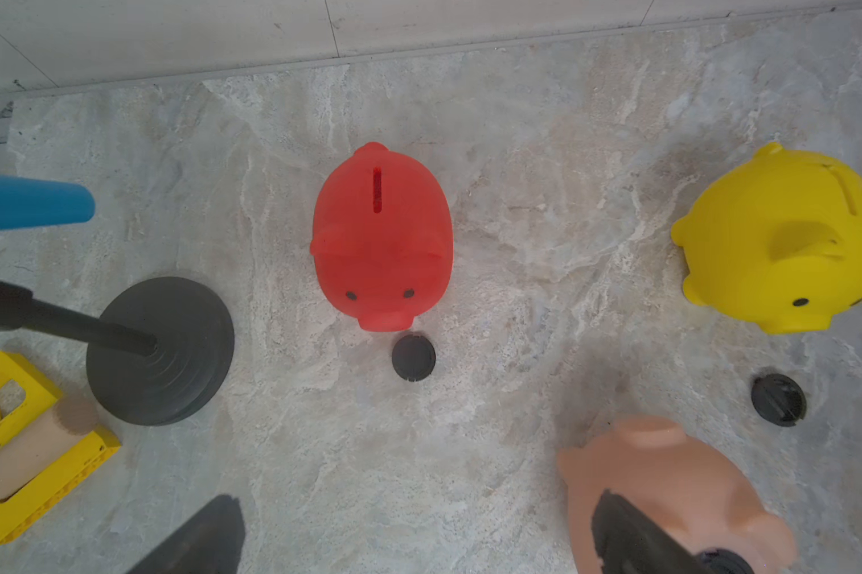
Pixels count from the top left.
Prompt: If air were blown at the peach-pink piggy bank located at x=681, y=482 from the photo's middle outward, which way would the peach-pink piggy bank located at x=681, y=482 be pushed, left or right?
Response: Right.

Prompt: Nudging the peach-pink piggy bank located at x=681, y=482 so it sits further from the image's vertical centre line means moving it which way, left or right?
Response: Right.

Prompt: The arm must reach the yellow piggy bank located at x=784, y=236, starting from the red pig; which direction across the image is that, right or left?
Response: Right.

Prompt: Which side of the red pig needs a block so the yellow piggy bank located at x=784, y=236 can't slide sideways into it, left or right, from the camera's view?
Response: Right.

